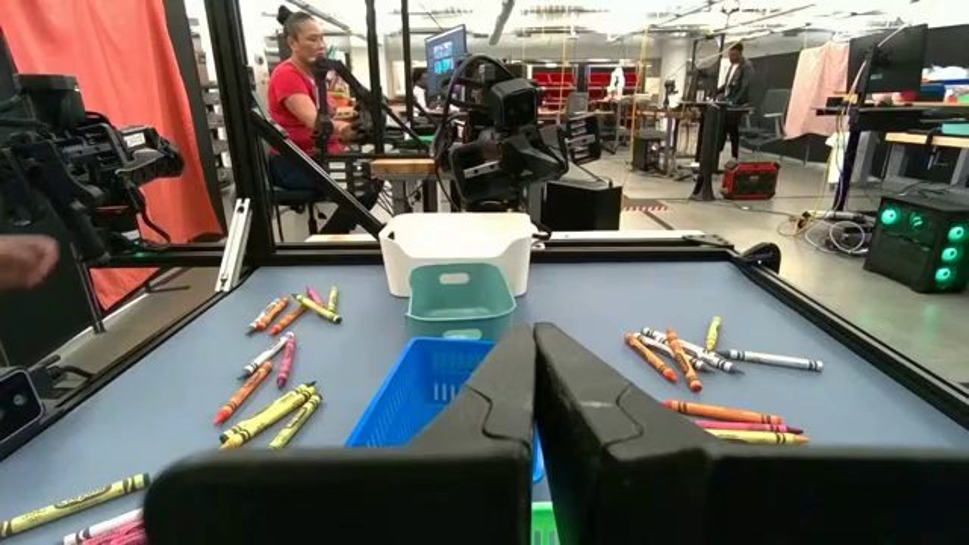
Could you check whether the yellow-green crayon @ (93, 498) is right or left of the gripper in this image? left
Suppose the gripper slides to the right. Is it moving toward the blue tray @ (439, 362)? No.
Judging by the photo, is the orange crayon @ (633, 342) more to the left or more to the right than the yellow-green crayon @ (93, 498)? right
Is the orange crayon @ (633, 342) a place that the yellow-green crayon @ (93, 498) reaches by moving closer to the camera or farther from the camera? farther
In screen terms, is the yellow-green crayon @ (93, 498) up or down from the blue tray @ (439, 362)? down
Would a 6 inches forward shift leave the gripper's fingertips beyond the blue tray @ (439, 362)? No.
